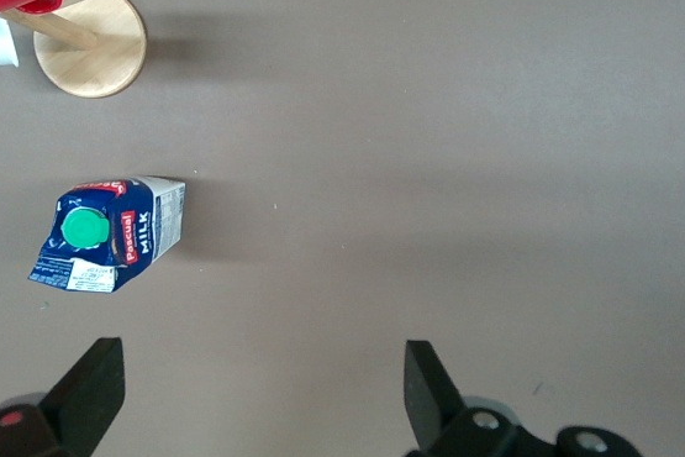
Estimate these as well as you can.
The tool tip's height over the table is 41 cm.
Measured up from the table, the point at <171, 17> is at 0 cm.
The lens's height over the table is 57 cm.
